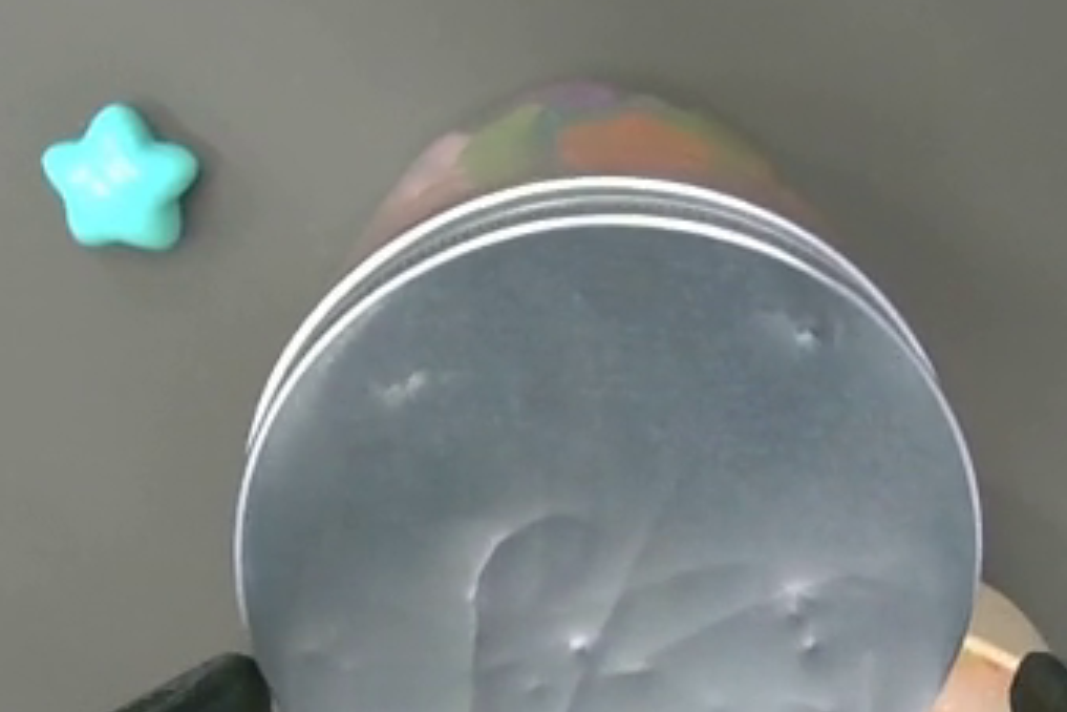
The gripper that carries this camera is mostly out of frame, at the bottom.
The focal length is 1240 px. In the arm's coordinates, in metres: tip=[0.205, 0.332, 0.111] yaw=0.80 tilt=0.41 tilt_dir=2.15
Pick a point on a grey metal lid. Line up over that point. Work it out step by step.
Grey metal lid: at (612, 502)
Spot straight below the gripper: (639, 688)
Error right in the picture ≈ -0.003 m
Error up in the picture ≈ 0.026 m
Picture right, in the arm's axes = (cos(yaw), sin(yaw)) = (cos(0.80), sin(0.80)) = (0.697, 0.717)
Picture up, in the arm's axes = (-sin(yaw), cos(yaw)) = (-0.717, 0.697)
Move = error right × picture right + error up × picture up = -0.003 × (0.697, 0.717) + 0.026 × (-0.717, 0.697) = (-0.021, 0.016) m
Target = tip + move = (0.205, 0.332) + (-0.021, 0.016) = (0.184, 0.348) m
Distance to move = √((-0.021)² + 0.016²) = 0.026 m
Already lined up (within 0.02 m)? 0.026 ≥ 0.02, so no
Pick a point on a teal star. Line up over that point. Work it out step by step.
Teal star: at (121, 181)
Spot straight below the gripper: (639, 688)
Error right in the picture ≈ -0.079 m
Error up in the picture ≈ 0.043 m
Picture right, in the arm's axes = (cos(yaw), sin(yaw)) = (cos(0.80), sin(0.80)) = (0.697, 0.717)
Picture up, in the arm's axes = (-sin(yaw), cos(yaw)) = (-0.717, 0.697)
Move = error right × picture right + error up × picture up = -0.079 × (0.697, 0.717) + 0.043 × (-0.717, 0.697) = (-0.086, -0.027) m
Target = tip + move = (0.205, 0.332) + (-0.086, -0.027) = (0.119, 0.305) m
Distance to move = √((-0.086)² + (-0.027)²) = 0.090 m
Already lined up (within 0.02 m)? 0.090 ≥ 0.02, so no
